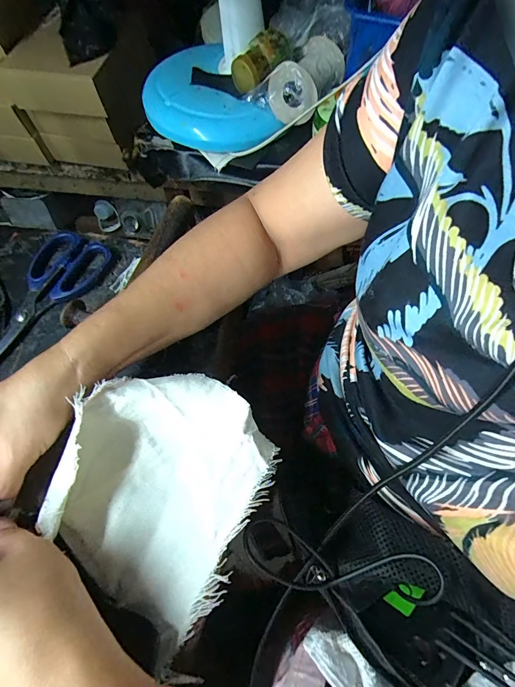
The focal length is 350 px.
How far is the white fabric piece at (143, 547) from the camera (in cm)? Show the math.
Opposite edges: (251, 411), (154, 675)
Real size ≈ 19.0 cm
Size in pixels = sqrt((251 - 154)^2 + (675 - 411)^2) = 281 px
Depth = focal length * real size / size in pixels = 350 * 19.0 / 281 = 23.7 cm
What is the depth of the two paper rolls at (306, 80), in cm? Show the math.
Opposite edges: (337, 45), (273, 114)
Real size ≈ 15.5 cm
Size in pixels = sqrt((337 - 273)^2 + (114 - 45)^2) = 94 px
Depth = focal length * real size / size in pixels = 350 * 15.5 / 94 = 57.7 cm
